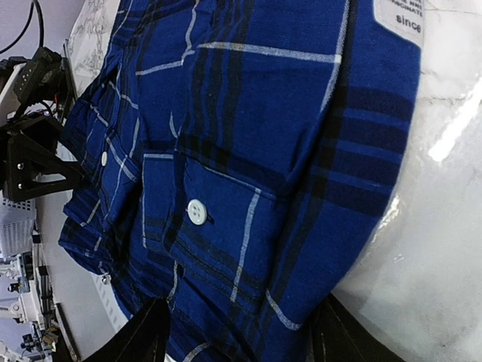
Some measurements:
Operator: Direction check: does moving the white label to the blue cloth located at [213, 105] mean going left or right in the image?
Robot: left
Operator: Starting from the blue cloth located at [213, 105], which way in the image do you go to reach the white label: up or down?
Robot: up
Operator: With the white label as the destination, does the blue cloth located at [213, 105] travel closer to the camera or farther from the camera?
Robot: closer
